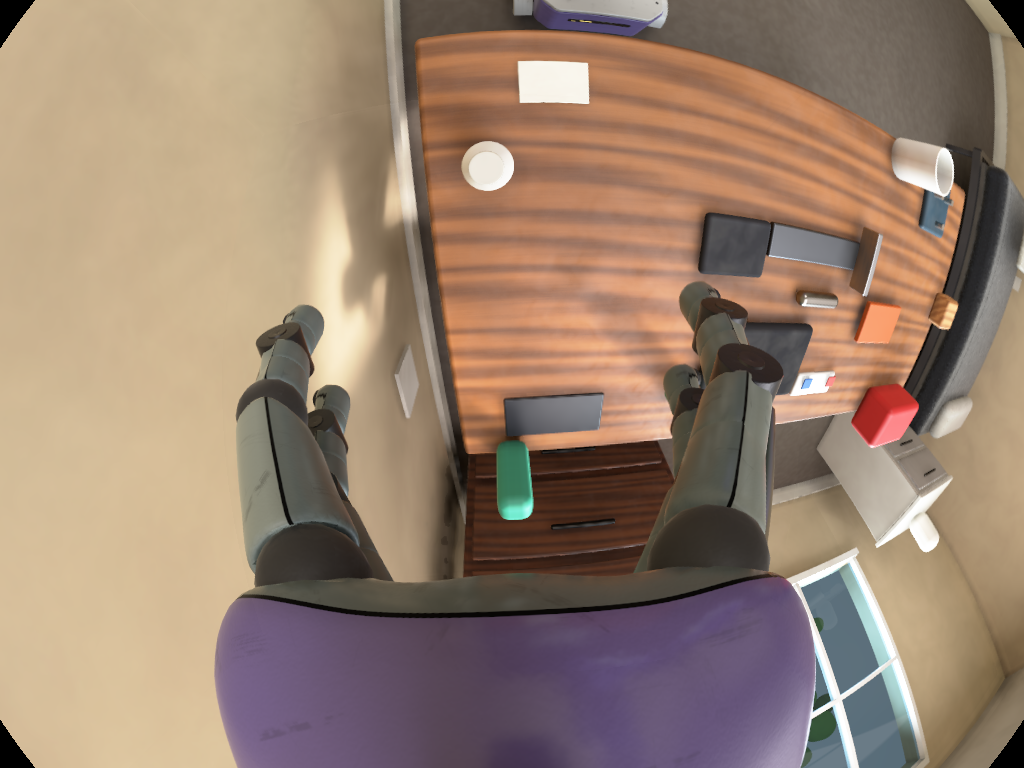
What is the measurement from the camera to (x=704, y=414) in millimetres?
66

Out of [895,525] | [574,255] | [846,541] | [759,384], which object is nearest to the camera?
[759,384]

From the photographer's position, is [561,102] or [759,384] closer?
[759,384]

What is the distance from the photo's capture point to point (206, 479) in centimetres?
26.6

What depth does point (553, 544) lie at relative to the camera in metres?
1.103

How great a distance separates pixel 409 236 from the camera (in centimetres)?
107.8

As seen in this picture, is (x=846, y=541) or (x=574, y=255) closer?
(x=574, y=255)

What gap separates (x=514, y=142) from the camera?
1.330 ft

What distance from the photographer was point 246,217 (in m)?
0.329

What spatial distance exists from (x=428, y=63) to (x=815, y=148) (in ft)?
1.999

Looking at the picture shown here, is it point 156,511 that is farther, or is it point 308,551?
point 156,511

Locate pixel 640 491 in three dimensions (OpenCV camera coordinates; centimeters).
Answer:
(46.7, 39.1, 124.9)

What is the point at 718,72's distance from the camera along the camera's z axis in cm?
32.8

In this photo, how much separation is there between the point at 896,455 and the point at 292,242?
2742mm

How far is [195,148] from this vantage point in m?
0.218

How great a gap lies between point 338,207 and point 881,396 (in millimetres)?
1368

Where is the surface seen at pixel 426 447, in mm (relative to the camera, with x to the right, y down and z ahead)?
(-298, 222, 1252)

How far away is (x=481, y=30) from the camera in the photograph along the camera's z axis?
2.506ft

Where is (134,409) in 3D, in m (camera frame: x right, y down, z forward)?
(-0.303, 0.020, 0.184)

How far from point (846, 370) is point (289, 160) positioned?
121.2 centimetres

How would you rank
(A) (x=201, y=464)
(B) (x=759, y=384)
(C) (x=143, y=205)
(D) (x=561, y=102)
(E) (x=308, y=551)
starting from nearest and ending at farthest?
(E) (x=308, y=551)
(B) (x=759, y=384)
(C) (x=143, y=205)
(A) (x=201, y=464)
(D) (x=561, y=102)

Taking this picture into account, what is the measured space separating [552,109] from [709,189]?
25.4 cm

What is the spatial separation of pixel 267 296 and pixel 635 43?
584 mm
